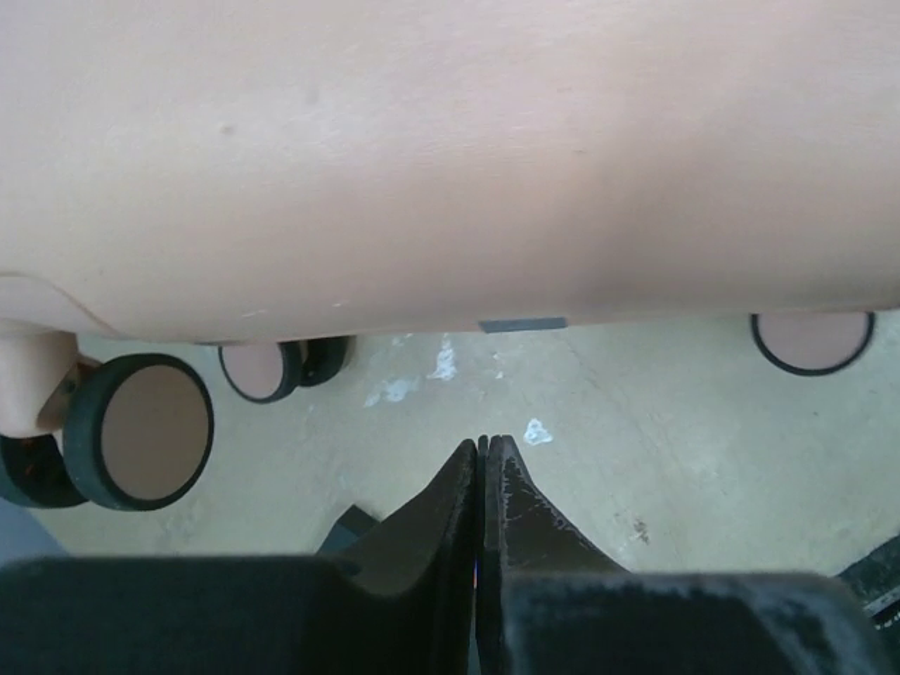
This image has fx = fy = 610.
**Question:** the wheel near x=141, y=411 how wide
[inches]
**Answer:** 2.1

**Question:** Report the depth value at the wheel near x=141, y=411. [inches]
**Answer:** 8.1

